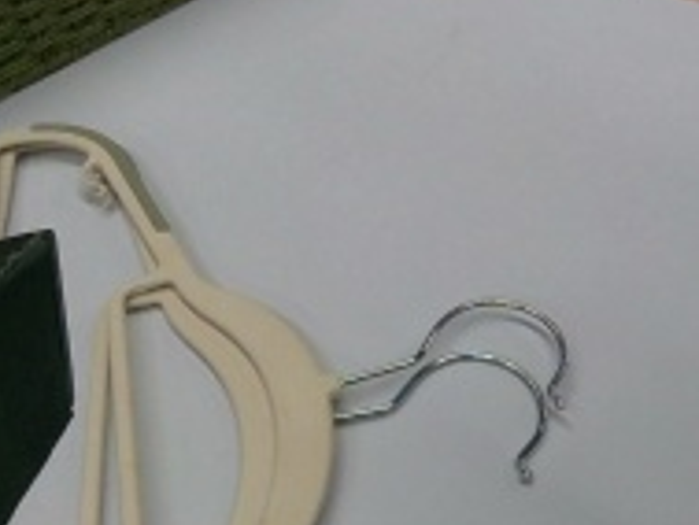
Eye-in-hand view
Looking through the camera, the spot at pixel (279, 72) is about 43.2 centimeters away.
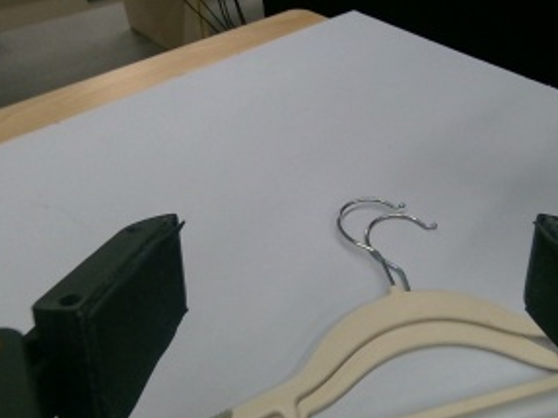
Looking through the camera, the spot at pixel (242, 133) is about 36.7 centimeters away.
